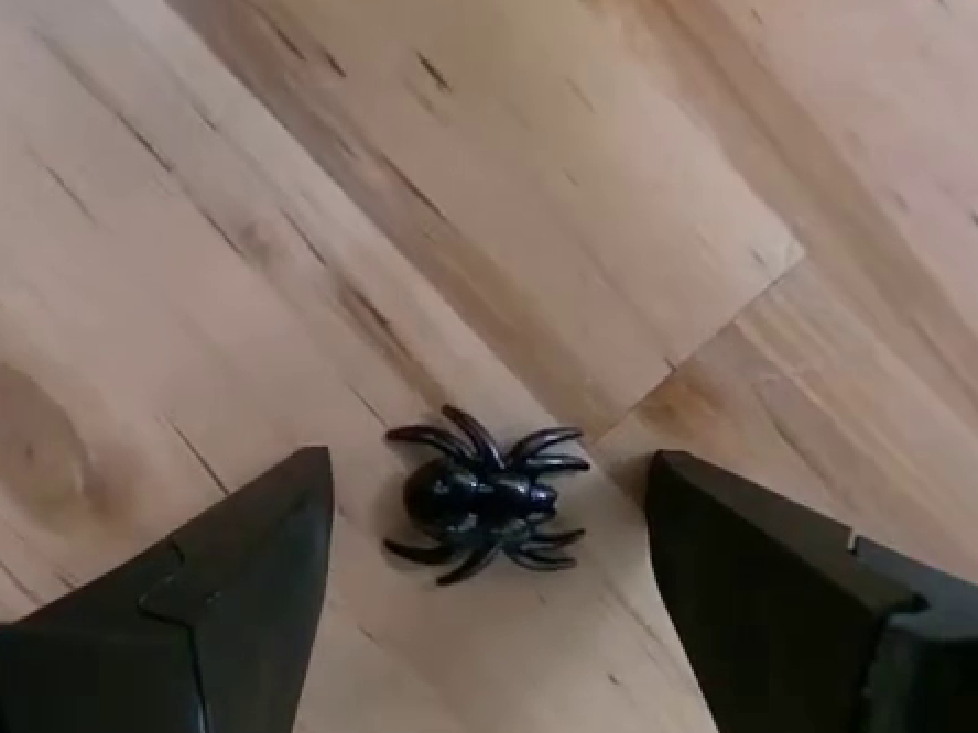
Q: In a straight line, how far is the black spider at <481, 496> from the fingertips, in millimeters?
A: 9 mm
